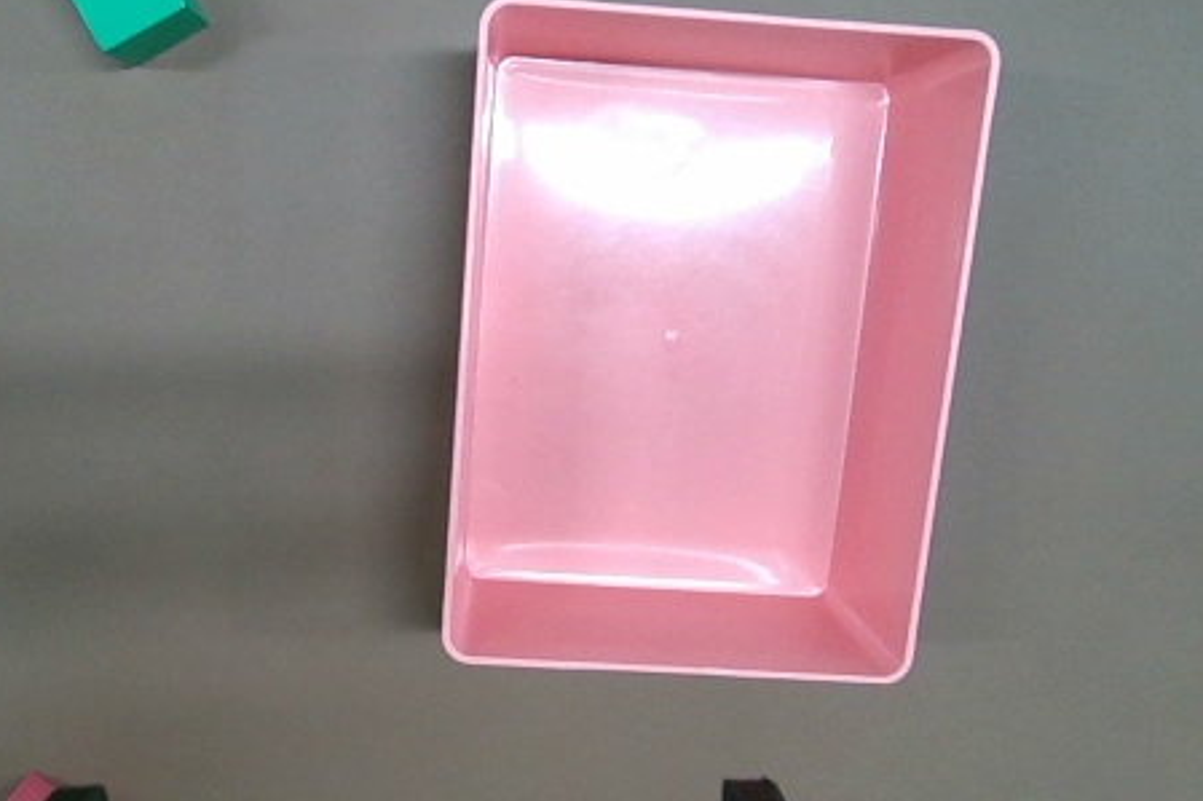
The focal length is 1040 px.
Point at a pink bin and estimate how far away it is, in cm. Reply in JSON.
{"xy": [936, 336], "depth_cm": 52.2}
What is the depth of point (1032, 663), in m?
0.64
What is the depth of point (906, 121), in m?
0.56
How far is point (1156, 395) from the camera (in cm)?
60.8
